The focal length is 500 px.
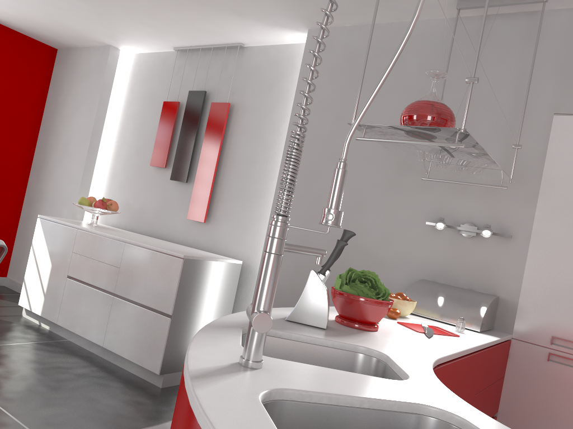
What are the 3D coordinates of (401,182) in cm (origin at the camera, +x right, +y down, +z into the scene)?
(69, -19, 296)

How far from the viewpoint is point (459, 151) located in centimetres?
203

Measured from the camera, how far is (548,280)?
246 centimetres

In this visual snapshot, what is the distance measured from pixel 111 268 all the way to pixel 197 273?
2.37ft

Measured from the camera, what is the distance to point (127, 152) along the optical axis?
4.78 meters

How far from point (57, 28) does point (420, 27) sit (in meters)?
3.43

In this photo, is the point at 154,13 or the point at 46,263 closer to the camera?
the point at 154,13

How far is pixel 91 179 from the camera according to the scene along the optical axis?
4.86 m

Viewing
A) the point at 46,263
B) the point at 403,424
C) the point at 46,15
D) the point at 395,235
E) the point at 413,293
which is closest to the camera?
the point at 403,424

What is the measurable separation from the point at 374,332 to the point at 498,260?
1.20 m

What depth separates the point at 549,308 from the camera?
2437mm

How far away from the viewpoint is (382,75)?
0.94 m

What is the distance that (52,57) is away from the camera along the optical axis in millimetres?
5329

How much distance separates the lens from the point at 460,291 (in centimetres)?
254

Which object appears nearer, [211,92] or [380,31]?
[380,31]

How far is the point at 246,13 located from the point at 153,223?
200cm

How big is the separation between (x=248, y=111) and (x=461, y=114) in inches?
69.8

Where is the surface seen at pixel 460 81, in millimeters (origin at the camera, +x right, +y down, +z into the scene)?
(1000, -766, 2847)

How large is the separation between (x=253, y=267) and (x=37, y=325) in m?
1.89

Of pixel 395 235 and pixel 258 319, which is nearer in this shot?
pixel 258 319

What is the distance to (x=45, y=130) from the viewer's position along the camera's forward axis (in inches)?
207

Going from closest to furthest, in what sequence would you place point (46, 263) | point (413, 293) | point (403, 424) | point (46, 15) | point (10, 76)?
point (403, 424) → point (413, 293) → point (46, 263) → point (46, 15) → point (10, 76)

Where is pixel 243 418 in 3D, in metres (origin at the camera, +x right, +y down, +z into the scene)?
(-0.06, 0.30, 0.73)
